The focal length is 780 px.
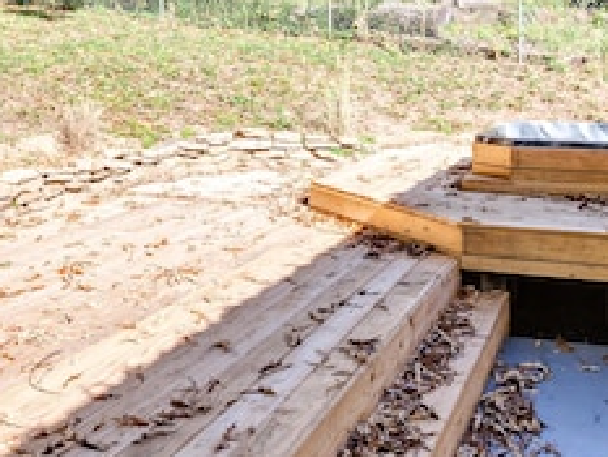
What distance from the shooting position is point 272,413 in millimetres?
2285

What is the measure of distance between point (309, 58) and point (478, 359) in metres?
5.94

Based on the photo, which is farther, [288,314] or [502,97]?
[502,97]

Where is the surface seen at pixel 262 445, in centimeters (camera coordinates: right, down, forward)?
(-11, 54, 209)

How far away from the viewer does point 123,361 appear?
8.76 ft

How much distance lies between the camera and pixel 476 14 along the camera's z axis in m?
9.75

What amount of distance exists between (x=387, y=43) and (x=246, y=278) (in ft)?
21.6

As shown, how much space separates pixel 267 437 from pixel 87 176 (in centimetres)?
354

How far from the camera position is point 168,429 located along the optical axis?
221 cm

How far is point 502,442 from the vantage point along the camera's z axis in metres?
2.96

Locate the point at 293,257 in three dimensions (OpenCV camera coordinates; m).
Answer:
(-0.06, 0.13, 3.98)

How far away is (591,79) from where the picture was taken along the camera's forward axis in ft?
29.1

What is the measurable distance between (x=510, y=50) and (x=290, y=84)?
3.21m

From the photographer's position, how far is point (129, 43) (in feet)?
27.2

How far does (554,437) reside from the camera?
9.97ft

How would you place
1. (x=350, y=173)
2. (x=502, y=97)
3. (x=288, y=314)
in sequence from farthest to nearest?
(x=502, y=97), (x=350, y=173), (x=288, y=314)

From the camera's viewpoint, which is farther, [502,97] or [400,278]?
[502,97]

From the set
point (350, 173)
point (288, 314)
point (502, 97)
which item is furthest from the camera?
point (502, 97)

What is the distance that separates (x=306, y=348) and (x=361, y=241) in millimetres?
1597

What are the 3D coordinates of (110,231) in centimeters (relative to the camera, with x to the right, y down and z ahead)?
(-112, 0, 453)

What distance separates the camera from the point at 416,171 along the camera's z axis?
17.5 feet

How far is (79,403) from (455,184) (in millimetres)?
3101
